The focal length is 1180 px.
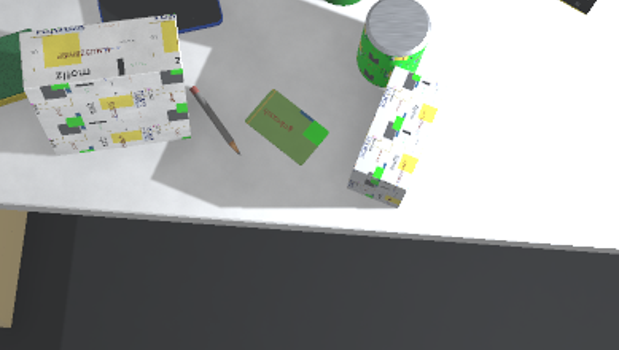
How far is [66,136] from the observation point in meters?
1.292

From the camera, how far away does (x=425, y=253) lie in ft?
7.572

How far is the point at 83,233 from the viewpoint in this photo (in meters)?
2.281

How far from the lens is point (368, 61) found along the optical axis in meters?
1.349

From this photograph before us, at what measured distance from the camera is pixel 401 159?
1293 mm

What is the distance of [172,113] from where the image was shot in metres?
1.277

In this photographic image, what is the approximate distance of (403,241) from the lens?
231.2 cm

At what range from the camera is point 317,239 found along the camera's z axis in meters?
2.303

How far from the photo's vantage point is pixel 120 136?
4.335 ft
